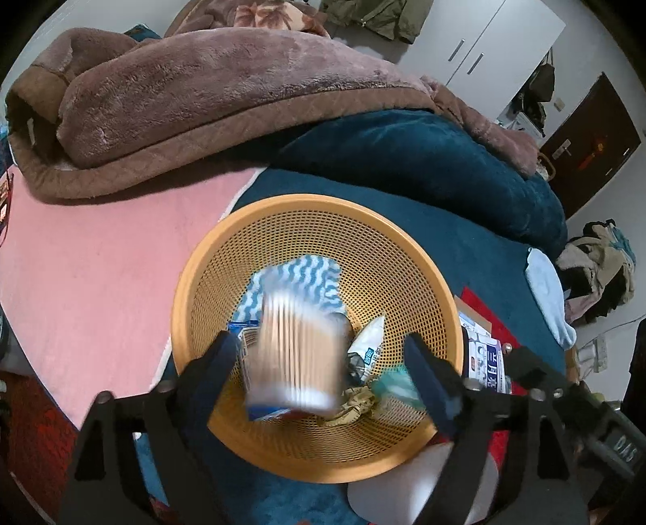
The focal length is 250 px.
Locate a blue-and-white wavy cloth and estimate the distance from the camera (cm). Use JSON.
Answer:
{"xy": [300, 278], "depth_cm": 29.0}

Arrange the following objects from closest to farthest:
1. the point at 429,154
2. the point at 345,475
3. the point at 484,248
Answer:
the point at 345,475
the point at 429,154
the point at 484,248

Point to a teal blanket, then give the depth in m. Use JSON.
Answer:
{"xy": [444, 161], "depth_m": 0.454}

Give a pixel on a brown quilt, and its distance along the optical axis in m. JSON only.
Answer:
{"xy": [201, 93], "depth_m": 0.231}

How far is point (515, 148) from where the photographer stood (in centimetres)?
60.8

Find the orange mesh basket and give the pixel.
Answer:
(408, 238)

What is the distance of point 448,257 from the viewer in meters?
0.471

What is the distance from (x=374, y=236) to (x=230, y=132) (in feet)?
0.826

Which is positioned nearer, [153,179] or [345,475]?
[345,475]

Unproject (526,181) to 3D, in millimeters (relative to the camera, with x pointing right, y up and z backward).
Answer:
(768, 331, -657)

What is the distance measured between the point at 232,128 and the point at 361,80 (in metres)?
0.258

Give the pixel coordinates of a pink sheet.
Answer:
(93, 263)

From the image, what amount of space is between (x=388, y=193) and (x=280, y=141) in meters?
0.257

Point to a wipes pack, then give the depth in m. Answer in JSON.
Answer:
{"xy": [484, 363], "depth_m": 0.214}

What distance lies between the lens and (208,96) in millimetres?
240

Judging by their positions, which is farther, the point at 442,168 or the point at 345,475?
the point at 442,168

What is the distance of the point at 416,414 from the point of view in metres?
0.190

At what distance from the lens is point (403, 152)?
434 millimetres

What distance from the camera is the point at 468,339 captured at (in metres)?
0.229

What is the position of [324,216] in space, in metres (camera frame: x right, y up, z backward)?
(0.002, 0.061, -0.284)

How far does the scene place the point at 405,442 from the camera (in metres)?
0.162

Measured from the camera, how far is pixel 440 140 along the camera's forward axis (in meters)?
0.449

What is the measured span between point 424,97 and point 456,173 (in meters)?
0.236
